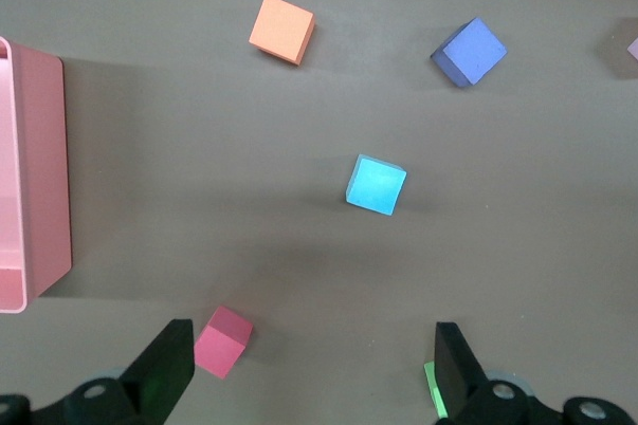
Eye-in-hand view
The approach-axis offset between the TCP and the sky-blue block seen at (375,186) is 36.1 cm.
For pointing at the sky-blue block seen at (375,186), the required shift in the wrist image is up.
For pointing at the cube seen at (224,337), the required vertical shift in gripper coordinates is down.
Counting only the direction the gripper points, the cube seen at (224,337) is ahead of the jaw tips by 37.4 cm.
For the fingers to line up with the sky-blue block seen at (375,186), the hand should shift 5.2 cm to the right.
